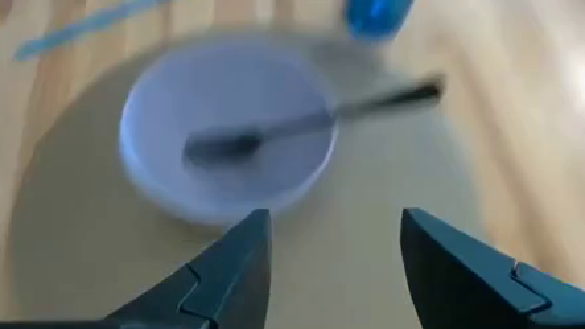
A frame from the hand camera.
would 50cm of forward travel leave the gripper short of the bowl near x=226, y=89

No.

The gripper needs to line up with the bowl near x=226, y=89; what side-to-side move does that take in centimeters?

7.5 to the left

